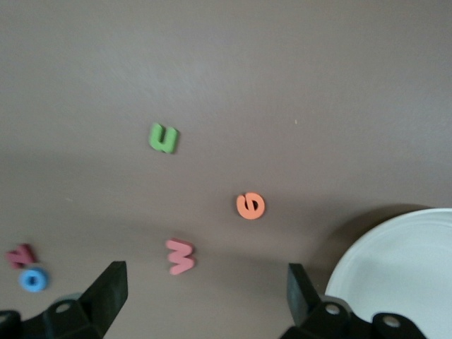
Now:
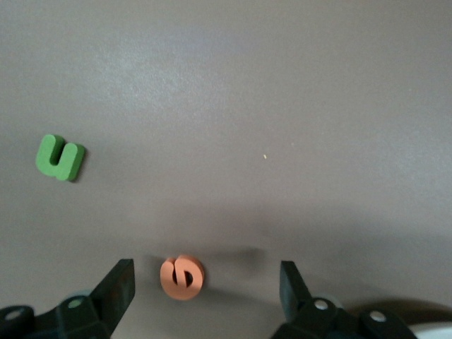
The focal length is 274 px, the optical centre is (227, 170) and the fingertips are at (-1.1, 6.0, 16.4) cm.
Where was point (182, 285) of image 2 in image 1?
[251, 209]
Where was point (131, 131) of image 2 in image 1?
[207, 116]
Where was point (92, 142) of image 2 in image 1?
[183, 127]
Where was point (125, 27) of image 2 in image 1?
[194, 48]
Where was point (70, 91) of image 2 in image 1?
[165, 94]
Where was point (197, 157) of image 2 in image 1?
[251, 128]
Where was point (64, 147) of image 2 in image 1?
[166, 131]
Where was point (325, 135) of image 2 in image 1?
[334, 104]
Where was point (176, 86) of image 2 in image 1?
[233, 83]
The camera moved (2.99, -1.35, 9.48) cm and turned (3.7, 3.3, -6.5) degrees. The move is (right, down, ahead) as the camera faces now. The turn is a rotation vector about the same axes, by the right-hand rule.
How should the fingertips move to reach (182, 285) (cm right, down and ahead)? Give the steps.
Match in image 1: (251, 209)
Lens distortion: small
Corrected for the turn = (251, 209) rotated by (-3.7, -3.3, 6.5) degrees = (230, 229)
Parallax in y = 229 - 285 = -56 px
Pixels from centre = 229 - 170 = 59 px
Depth = (focal length * move down - pixels from centre * move ahead) / parallax = (274 * (-1.35) - 59 * 9.48) / (-56) = (-369.9 - 559.32) / (-56) = -929.22 / (-56) = 16.6 cm
Right of the camera = (x - centre x) * depth / focal length = (182 - 227) * 16.6 / 274 = -2.7 cm
Down from the camera = (y - centre y) * depth / focal length = (285 - 170) * 16.6 / 274 = 7.0 cm
Offset = (right, down, depth) - fingertips = (-2.7, 7.0, 16.6) - (-1.1, 6.0, 16.4) = (-1.6, 1.0, 0.2) cm
Would the fingertips close on that exact spot? maybe
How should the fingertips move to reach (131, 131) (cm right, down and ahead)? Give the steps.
Match in image 1: (207, 116)
Lens distortion: small
Corrected for the turn = (207, 116) rotated by (-3.7, -3.3, 6.5) degrees = (197, 131)
Parallax in x = 197 - 131 = 66 px
Pixels from centre = 197 - 227 = -30 px
Depth = (focal length * move right - pixels from centre * move ahead) / parallax = (274 * 2.99 - (-30) * 9.48) / 66 = (819.26 - (-284.4)) / 66 = 1103.66 / 66 = 16.7 cm
Right of the camera = (x - centre x) * depth / focal length = (131 - 227) * 16.7 / 274 = -5.9 cm
Down from the camera = (y - centre y) * depth / focal length = (131 - 170) * 16.7 / 274 = -2.4 cm
Offset = (right, down, depth) - fingertips = (-5.9, -2.4, 16.7) - (-1.1, 6.0, 16.4) = (-4.8, -8.4, 0.3) cm
Would the fingertips close on that exact spot? no
